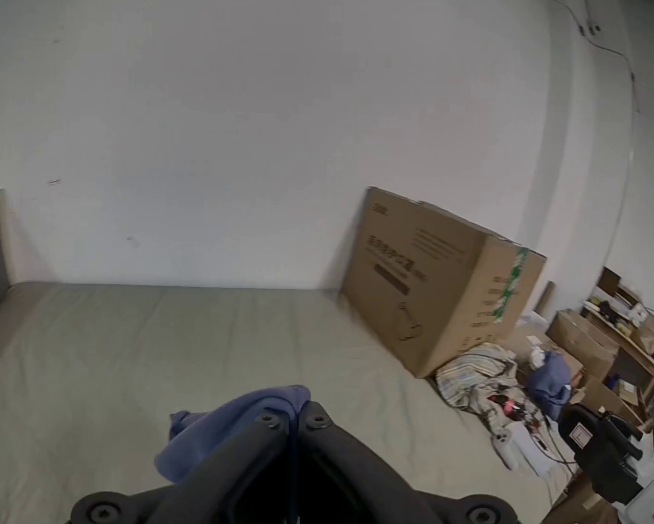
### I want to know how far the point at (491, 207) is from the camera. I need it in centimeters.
155.6 centimeters

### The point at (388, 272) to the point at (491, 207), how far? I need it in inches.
42.6 inches

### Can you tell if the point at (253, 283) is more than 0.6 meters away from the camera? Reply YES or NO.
YES

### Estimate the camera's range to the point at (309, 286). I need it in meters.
1.230 meters

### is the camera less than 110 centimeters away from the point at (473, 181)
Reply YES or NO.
NO

